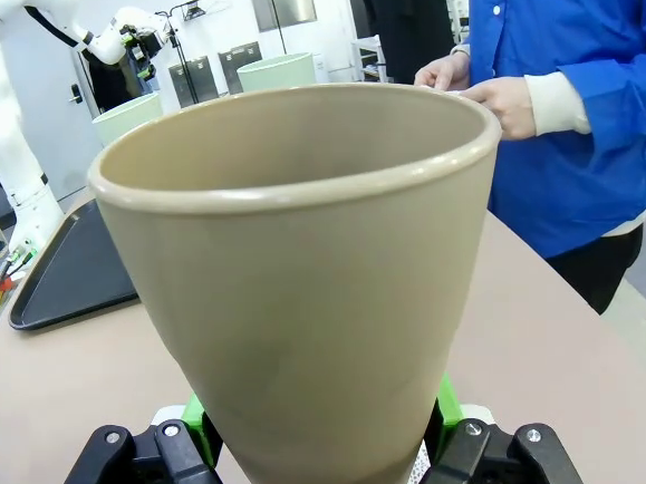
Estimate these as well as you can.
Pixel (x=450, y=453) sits 85 mm from the camera.
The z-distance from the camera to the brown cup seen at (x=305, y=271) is 58 mm.
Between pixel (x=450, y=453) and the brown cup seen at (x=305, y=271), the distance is 63 mm.
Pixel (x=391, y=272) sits 61 mm from the camera.
